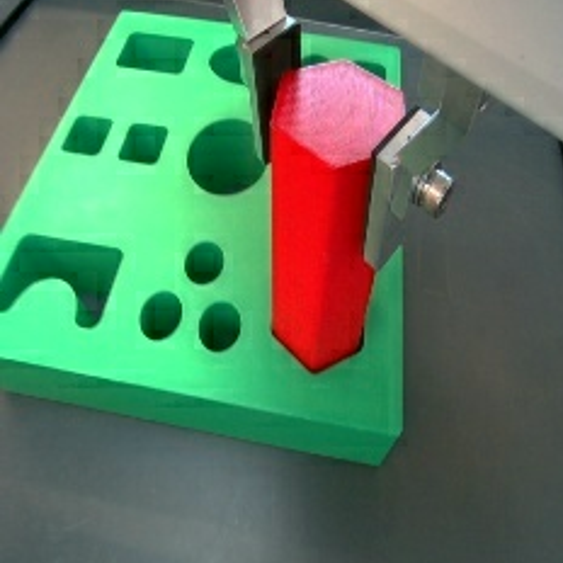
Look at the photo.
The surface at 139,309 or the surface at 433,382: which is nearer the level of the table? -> the surface at 433,382
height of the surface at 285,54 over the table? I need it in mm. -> 143 mm
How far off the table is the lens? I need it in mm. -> 224 mm
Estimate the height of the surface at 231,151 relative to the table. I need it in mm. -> 30 mm
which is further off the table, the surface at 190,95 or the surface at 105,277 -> the surface at 190,95
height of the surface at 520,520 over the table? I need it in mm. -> 0 mm
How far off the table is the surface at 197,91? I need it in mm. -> 50 mm
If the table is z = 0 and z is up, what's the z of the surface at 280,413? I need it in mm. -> 49 mm
